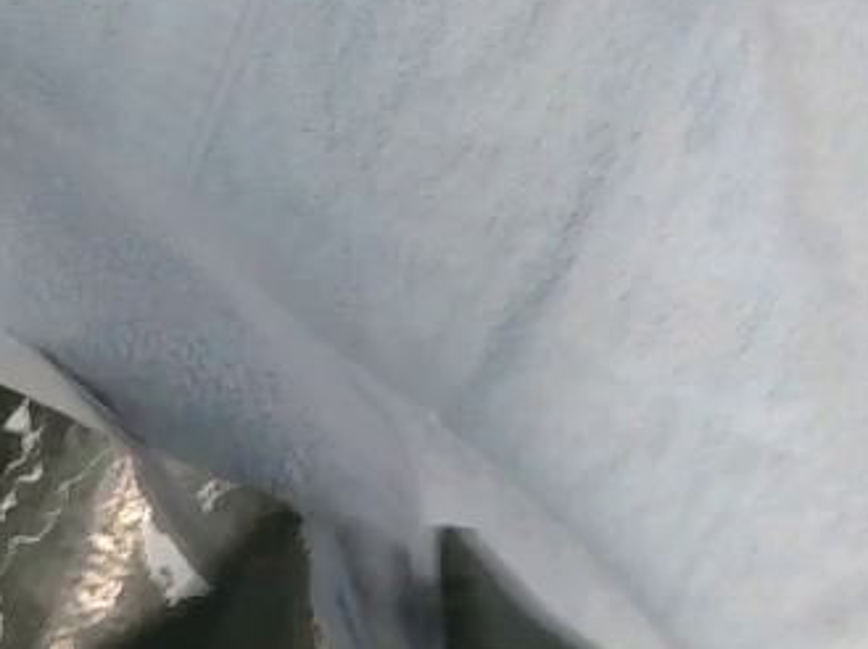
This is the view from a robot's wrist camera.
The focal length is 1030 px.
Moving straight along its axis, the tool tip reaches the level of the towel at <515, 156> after 0.146 meters.
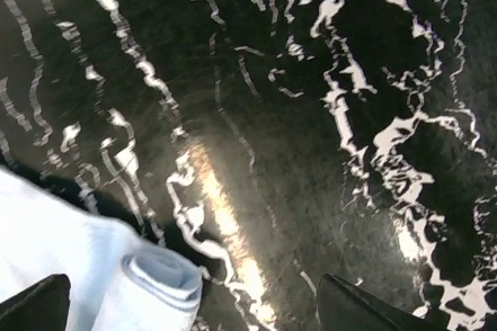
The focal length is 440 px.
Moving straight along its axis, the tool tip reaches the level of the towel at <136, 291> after 0.085 meters.
